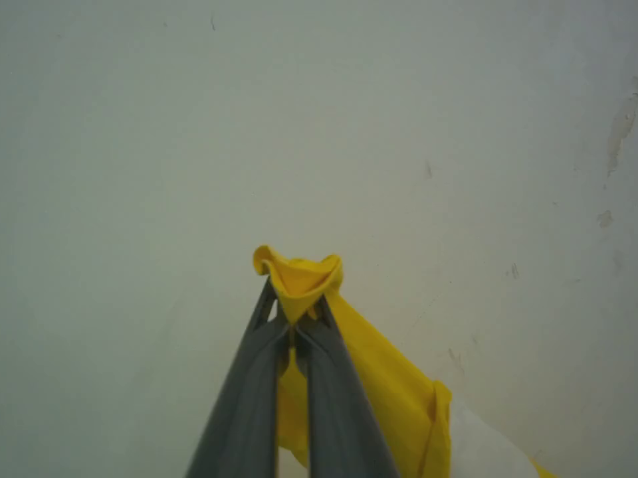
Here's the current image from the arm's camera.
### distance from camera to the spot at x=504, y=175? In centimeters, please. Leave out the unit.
29.7

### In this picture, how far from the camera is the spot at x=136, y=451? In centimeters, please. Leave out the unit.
26.3

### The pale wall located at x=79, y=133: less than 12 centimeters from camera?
no

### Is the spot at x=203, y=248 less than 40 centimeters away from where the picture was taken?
yes

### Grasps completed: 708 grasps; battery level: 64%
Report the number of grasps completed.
708 grasps

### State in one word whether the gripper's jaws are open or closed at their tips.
Closed

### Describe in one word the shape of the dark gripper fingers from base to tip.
Tapered

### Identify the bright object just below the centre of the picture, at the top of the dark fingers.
It is a piece of yellow cloth.

